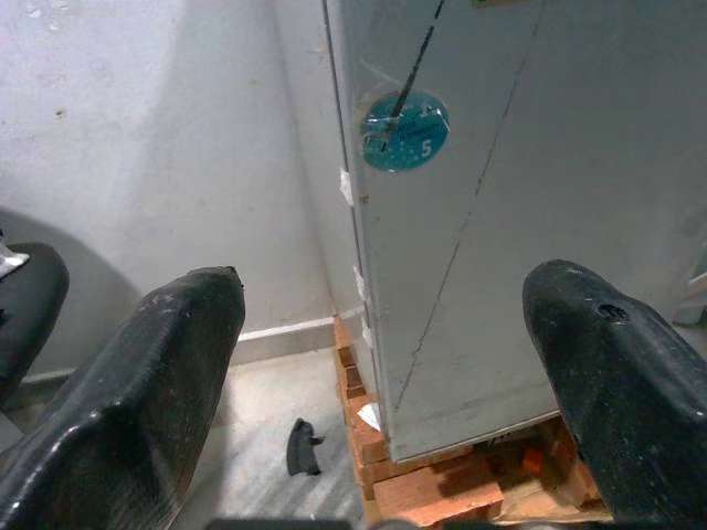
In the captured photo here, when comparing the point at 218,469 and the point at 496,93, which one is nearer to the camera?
the point at 496,93

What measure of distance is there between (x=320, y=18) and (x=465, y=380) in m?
0.448

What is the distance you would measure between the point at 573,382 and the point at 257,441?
3.243 feet

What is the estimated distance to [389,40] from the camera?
12.85 inches

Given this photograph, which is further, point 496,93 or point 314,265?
point 314,265

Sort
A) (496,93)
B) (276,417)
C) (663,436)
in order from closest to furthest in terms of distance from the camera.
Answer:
(663,436) < (496,93) < (276,417)

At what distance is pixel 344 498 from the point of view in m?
0.853

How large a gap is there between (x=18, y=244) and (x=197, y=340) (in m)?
0.915

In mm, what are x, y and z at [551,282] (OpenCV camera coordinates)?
(41, 4, 94)

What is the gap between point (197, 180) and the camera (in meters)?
0.891

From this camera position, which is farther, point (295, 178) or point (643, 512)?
point (295, 178)

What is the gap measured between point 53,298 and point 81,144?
0.923 feet

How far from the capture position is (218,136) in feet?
2.805

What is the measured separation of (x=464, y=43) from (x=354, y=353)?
1.984ft

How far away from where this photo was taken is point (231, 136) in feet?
2.824

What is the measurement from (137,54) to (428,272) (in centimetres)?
64.2

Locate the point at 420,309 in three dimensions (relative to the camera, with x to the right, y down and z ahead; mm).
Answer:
(68, 50, 491)

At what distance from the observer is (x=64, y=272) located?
2.604 ft

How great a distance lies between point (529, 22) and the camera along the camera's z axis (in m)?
0.344

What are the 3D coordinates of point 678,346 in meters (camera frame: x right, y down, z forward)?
(0.047, 0.012, 0.066)

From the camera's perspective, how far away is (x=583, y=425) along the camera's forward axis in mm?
79

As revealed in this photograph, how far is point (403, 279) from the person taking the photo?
1.511 feet

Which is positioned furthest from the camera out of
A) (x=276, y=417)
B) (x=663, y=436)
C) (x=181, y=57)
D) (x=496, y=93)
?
(x=276, y=417)
